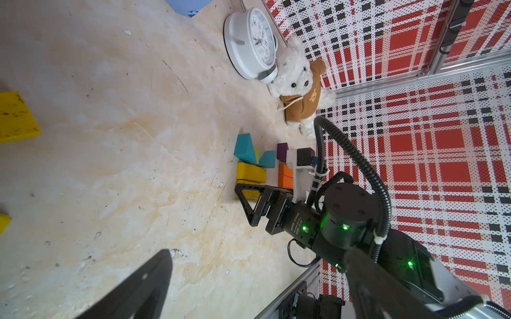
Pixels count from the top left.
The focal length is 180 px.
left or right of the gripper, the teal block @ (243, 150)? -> Left
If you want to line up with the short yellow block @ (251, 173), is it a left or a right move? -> Left
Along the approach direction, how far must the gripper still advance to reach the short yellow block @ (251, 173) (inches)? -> 9.8 in
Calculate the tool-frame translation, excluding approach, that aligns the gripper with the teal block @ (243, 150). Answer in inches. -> Left 1.0 in, down 2.0 in
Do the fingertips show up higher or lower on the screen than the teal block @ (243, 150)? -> Lower
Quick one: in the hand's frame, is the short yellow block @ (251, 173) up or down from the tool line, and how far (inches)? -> Down 4.0 in
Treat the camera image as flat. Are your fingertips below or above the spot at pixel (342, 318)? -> Above
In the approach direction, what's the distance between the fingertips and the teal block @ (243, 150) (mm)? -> 242 mm
